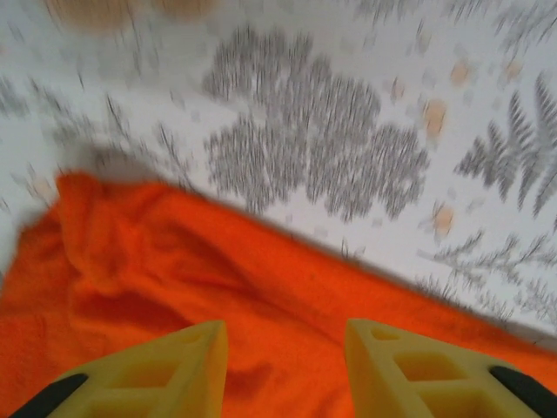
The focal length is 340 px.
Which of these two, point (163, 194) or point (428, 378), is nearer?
point (428, 378)

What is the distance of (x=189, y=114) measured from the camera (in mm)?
165

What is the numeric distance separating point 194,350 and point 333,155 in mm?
131

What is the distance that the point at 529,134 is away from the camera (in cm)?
19.5

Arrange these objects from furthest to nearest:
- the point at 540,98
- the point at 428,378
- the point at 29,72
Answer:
the point at 540,98 → the point at 29,72 → the point at 428,378

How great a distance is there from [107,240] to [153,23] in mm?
104

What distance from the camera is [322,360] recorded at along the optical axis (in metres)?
0.197

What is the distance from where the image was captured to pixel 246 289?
0.180 m

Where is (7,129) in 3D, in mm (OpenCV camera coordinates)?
(-126, -37, 155)

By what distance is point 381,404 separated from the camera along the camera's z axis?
6.4 centimetres

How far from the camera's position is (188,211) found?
6.66 inches

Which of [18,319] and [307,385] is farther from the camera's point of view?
[307,385]

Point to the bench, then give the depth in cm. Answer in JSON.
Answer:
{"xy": [287, 165], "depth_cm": 17.7}

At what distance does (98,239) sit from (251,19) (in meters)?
0.128

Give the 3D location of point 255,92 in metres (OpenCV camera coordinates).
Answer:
(-0.013, -0.058, 0.168)

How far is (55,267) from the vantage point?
0.533ft

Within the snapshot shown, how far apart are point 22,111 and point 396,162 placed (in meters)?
0.186

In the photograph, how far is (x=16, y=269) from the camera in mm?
163
